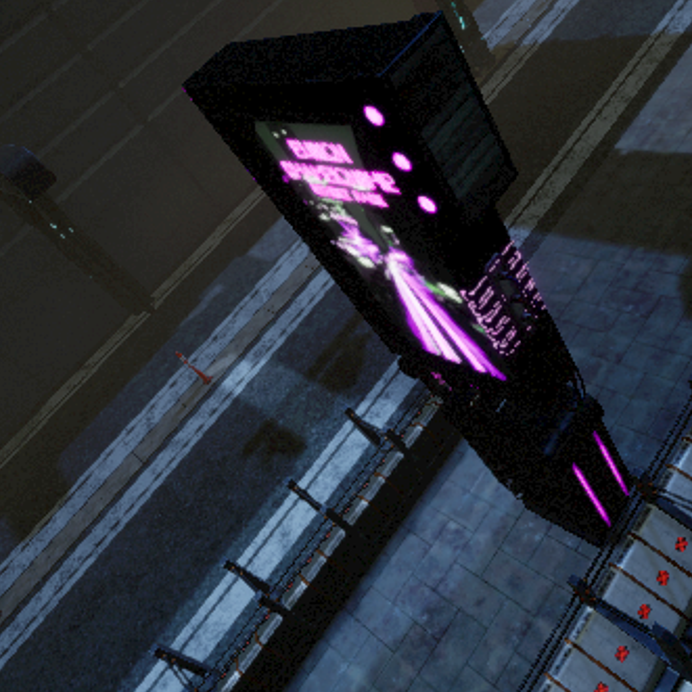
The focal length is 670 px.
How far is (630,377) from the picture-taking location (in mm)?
8431

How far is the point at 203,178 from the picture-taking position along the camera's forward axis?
17529mm

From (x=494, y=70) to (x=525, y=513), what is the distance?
11.6 metres

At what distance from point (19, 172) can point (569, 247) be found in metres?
9.14

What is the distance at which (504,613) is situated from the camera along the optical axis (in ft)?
24.6

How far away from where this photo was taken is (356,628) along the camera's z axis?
8.42 meters

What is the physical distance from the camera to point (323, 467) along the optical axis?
1045 centimetres

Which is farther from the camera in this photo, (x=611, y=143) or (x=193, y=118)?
(x=193, y=118)

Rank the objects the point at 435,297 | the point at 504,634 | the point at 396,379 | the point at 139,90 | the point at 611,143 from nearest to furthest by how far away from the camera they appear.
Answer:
the point at 435,297 → the point at 504,634 → the point at 396,379 → the point at 611,143 → the point at 139,90

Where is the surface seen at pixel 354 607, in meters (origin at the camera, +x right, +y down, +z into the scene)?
(0.16, 3.29, 8.62)

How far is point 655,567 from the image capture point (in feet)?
20.8

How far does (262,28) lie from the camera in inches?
674

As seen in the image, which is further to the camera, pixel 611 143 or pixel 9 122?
pixel 9 122

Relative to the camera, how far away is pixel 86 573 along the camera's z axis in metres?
11.9

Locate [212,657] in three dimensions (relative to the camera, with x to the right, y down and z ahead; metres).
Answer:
(-1.73, 4.16, 9.37)

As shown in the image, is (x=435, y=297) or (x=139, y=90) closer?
(x=435, y=297)

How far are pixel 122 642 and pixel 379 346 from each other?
5.92 m

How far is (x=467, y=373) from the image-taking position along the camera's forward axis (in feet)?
19.3

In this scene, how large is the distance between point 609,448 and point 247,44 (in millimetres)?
4844

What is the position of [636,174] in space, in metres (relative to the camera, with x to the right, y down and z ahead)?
(4.93, -2.90, 10.71)

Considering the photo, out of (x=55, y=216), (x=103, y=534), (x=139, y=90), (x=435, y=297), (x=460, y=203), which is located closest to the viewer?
(x=460, y=203)

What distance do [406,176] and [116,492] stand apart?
1078 cm

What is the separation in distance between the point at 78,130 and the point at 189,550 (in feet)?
32.0
